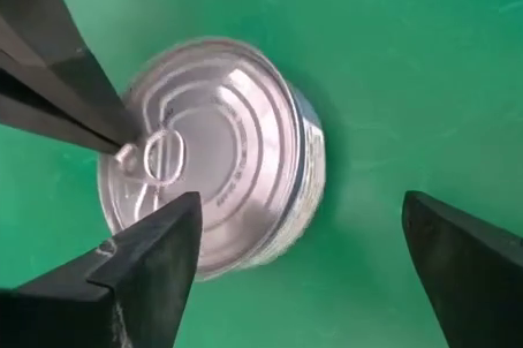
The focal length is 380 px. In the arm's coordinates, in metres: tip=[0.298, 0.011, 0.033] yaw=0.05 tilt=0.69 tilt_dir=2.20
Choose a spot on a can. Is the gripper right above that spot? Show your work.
Can: pixel (216, 156)
Going straight down, the gripper lands at: (344, 214)
Error right in the picture ≈ -0.040 m
Error up in the picture ≈ 0.020 m
Picture right, in the arm's axes = (cos(yaw), sin(yaw)) = (cos(0.05), sin(0.05)) = (0.999, 0.050)
Picture up, in the arm's axes = (-sin(yaw), cos(yaw)) = (-0.050, 0.999)
Move = error right · picture right + error up · picture up = -0.040 · (0.999, 0.050) + 0.020 · (-0.050, 0.999) = (-0.041, 0.018) m
Target = tip + move = (0.298, 0.011) + (-0.041, 0.018) = (0.257, 0.029) m
Distance to move = √((-0.041)² + 0.018²) = 0.045 m
Lined up (within 0.02 m)? 0.045 ≥ 0.02, so no
